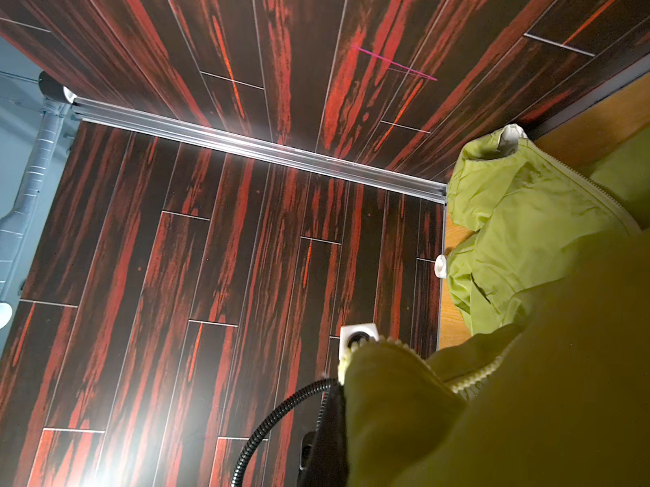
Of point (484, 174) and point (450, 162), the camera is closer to point (484, 174).
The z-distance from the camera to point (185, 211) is 699 mm.
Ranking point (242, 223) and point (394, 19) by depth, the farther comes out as point (242, 223).
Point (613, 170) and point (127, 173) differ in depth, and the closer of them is point (613, 170).
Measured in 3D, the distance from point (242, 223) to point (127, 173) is 289 mm.
